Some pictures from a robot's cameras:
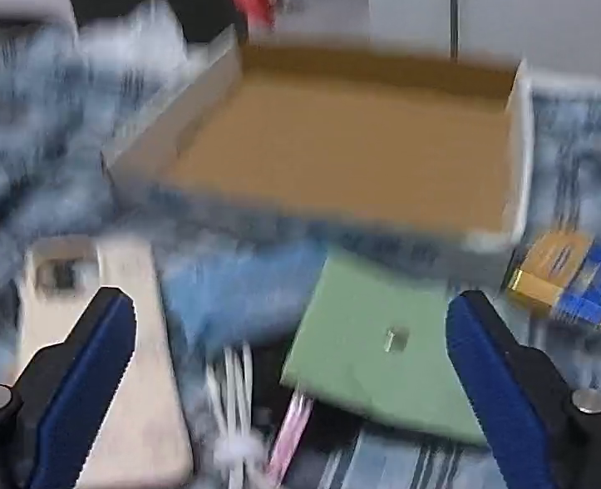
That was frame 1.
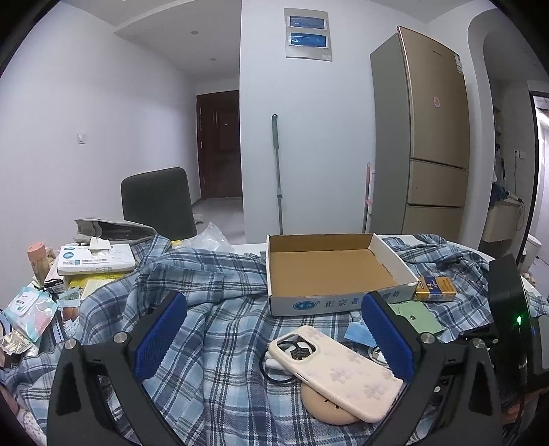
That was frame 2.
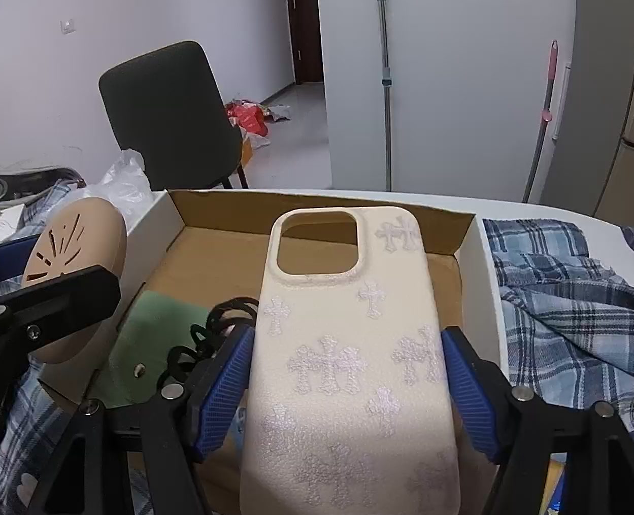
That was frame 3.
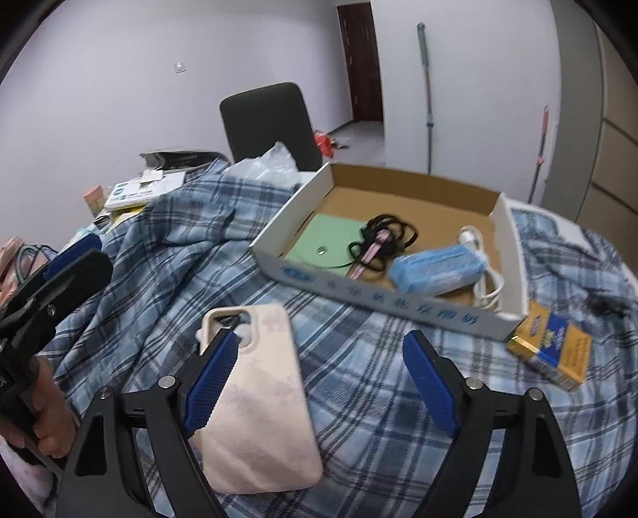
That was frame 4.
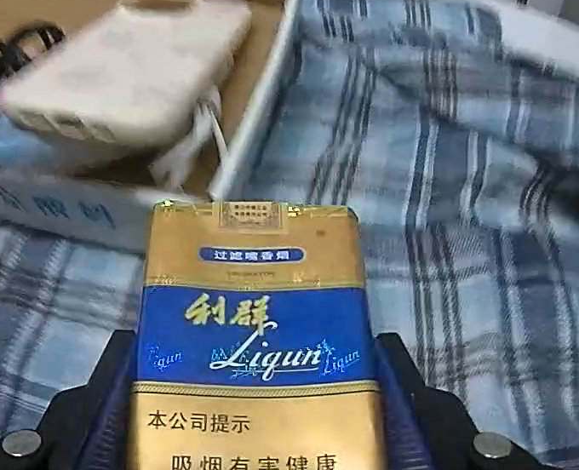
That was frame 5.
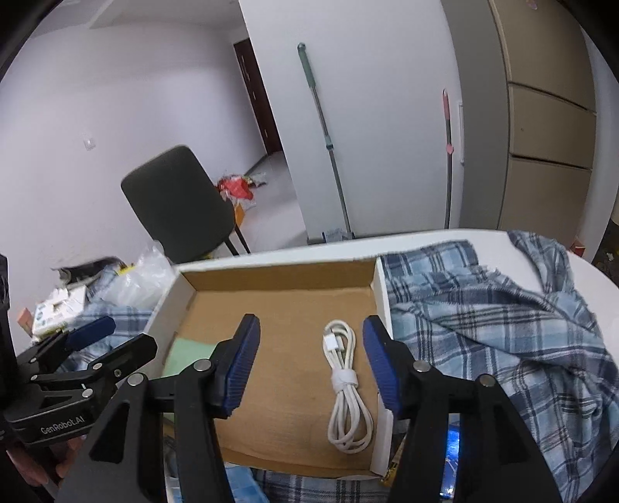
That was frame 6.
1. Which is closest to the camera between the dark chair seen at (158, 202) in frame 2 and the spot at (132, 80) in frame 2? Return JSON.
{"result": "dark chair seen at (158, 202) in frame 2"}
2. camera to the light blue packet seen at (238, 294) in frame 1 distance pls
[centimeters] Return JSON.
{"result_cm": 21.6}
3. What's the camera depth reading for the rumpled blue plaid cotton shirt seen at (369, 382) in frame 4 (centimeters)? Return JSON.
{"result_cm": 15.8}
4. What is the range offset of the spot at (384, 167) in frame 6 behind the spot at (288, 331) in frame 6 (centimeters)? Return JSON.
{"result_cm": 88.4}
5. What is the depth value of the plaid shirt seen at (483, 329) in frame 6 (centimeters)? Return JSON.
{"result_cm": 16.0}
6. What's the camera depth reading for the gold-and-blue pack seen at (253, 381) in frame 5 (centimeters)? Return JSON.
{"result_cm": 10.6}
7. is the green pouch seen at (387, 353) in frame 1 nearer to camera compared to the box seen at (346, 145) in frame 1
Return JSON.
{"result": true}
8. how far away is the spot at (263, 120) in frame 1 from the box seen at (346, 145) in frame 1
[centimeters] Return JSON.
{"result_cm": 7.2}
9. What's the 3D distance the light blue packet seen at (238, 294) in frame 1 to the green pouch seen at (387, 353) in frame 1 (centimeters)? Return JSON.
{"result_cm": 6.7}
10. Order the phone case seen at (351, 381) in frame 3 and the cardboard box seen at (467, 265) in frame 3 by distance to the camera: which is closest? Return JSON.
{"result": "phone case"}
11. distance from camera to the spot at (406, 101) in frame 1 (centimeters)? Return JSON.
{"result_cm": 38.1}
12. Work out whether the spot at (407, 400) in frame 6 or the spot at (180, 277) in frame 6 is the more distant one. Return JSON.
{"result": "spot at (180, 277) in frame 6"}
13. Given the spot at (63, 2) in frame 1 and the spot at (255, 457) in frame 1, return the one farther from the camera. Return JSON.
{"result": "spot at (63, 2) in frame 1"}
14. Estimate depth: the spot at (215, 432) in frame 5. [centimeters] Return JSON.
{"result_cm": 9.8}
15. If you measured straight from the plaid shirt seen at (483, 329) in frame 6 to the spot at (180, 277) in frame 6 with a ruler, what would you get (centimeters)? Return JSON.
{"result_cm": 33.6}
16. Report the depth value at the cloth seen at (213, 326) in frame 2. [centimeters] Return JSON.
{"result_cm": 26.0}
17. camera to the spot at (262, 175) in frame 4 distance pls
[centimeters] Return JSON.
{"result_cm": 34.7}
